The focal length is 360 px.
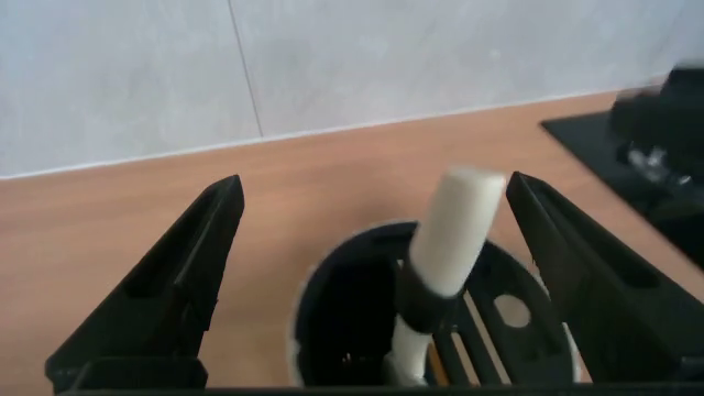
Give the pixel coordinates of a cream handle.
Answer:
(455,233)

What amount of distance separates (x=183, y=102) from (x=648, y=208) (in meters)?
0.770

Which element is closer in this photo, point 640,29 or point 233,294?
point 233,294

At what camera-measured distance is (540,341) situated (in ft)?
0.579

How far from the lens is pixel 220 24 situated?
0.534 metres

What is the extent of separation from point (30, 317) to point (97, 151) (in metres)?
0.325

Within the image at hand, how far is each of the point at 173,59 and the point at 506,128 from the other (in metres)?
0.608

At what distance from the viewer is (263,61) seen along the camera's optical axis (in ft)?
1.936

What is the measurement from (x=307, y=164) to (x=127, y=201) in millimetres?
282

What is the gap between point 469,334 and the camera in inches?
7.02

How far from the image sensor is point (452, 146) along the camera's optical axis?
653mm

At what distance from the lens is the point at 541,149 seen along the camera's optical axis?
65.0 centimetres

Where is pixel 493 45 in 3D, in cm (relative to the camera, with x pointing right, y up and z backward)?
(26.4, 29.3, -66.8)

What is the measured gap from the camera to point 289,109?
66.6 cm

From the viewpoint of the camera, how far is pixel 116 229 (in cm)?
49.6

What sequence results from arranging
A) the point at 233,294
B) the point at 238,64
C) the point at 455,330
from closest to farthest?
the point at 455,330
the point at 233,294
the point at 238,64

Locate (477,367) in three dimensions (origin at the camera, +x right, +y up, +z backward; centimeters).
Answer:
(5.9, -7.9, -16.7)

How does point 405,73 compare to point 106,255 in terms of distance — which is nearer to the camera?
point 106,255
